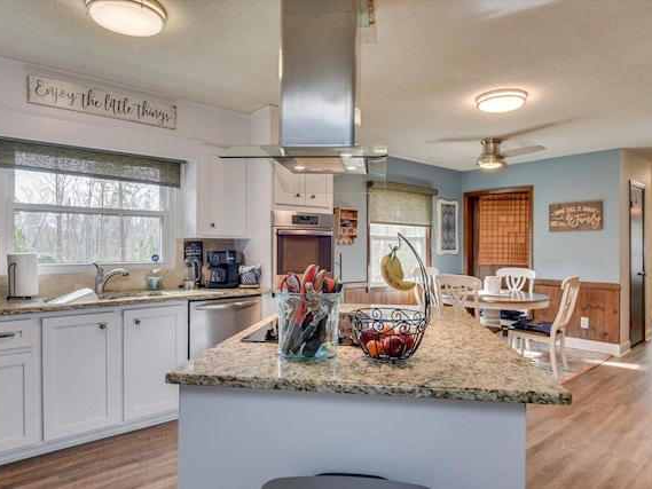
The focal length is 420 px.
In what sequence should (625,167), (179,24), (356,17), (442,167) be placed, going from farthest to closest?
(442,167) > (625,167) > (179,24) > (356,17)

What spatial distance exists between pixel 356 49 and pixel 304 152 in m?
0.46

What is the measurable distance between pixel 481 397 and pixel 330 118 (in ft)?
3.38

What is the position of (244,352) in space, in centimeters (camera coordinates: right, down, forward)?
(-27, 36, 141)

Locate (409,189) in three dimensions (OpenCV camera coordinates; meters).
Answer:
(1.08, -0.71, 5.32)

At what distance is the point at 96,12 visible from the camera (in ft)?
6.29

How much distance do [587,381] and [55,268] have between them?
448 cm

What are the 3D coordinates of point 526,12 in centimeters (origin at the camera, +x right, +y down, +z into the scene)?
(96, -111, 197)

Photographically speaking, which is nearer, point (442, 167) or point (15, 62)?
point (15, 62)

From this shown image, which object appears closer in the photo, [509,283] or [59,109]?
[59,109]

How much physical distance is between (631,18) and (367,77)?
1.43m

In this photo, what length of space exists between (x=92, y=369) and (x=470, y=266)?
508 cm

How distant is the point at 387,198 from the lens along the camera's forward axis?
5151 mm

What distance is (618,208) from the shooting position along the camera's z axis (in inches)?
182

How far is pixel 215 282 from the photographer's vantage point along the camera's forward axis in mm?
3445

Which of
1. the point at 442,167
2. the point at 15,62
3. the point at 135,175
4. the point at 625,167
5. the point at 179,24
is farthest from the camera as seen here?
the point at 442,167

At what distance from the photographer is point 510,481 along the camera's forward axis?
1069 millimetres

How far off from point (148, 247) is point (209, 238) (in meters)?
0.48

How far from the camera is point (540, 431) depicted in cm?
275

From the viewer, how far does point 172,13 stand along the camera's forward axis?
2059mm

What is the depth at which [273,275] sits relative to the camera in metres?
3.42

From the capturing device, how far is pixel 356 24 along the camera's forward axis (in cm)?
158

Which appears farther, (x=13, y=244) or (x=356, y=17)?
(x=13, y=244)
